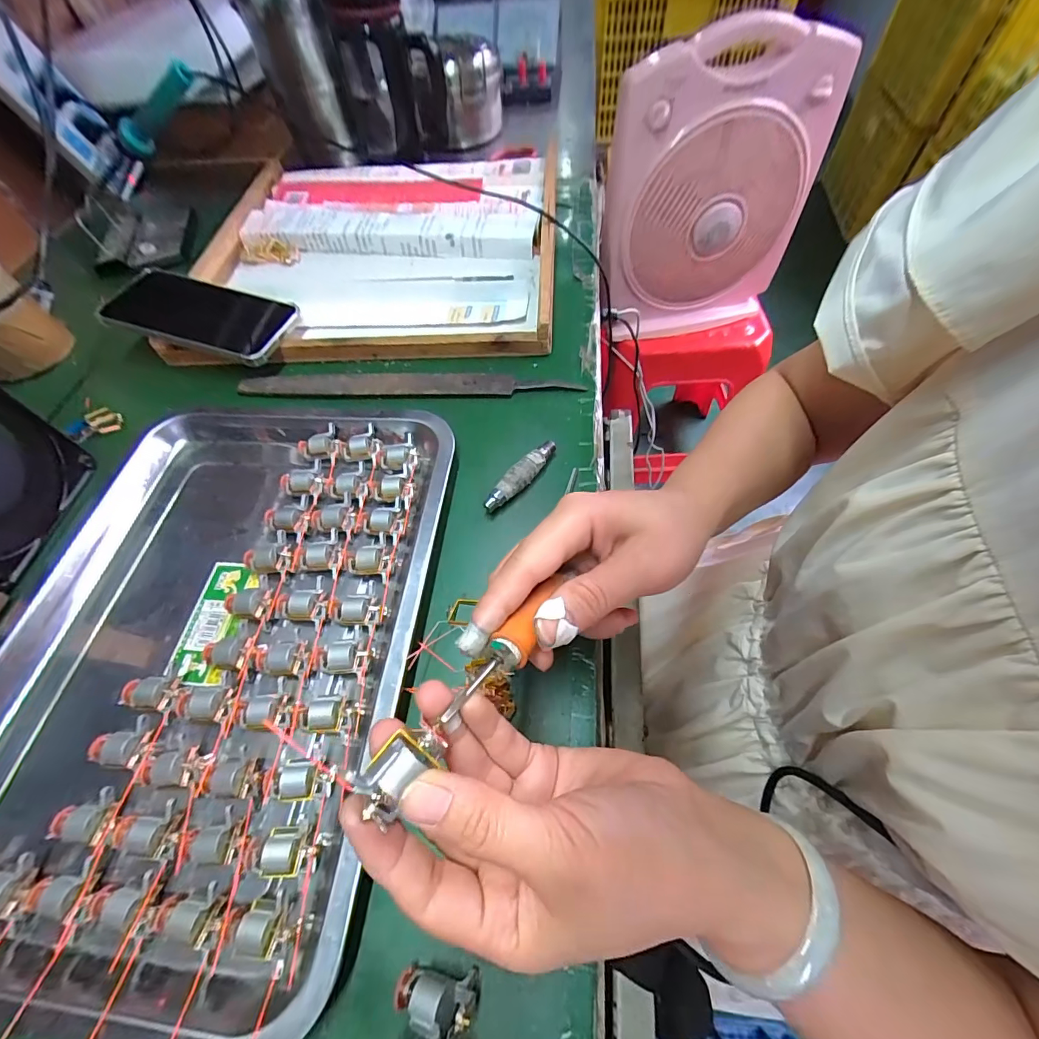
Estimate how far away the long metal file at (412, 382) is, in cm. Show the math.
Edges: (239, 385), (584, 385)
True size across the view ≈ 29.6 cm
Apparent size = 584 - 239 = 345 px
Focal length ≈ 440 px
Depth = focal length × true size / apparent size = 440 × 29.6 / 345 = 37.8 cm
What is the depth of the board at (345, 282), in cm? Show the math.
Edges: (193, 264), (556, 248)
True size across the view ≈ 38.2 cm
Apparent size = √((556 - 193)² + (264 - 248)²) = 363 px
Depth = focal length × true size / apparent size = 440 × 38.2 / 363 = 46.3 cm
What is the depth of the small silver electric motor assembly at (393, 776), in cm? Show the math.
Edges: (439, 738), (363, 818)
True size across the view ≈ 3.6 cm
Apparent size = √((439 - 363)² + (818 - 738)²) = 110 px
Depth = focal length × true size / apparent size = 440 × 3.6 / 110 = 14.4 cm
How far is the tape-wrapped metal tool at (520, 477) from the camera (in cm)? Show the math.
Edges: (552, 441), (487, 513)
True size across the view ≈ 7.0 cm
Apparent size = √((552 - 487)² + (513 - 441)²) = 97 px
Depth = focal length × true size / apparent size = 440 × 7.0 / 97 = 31.8 cm
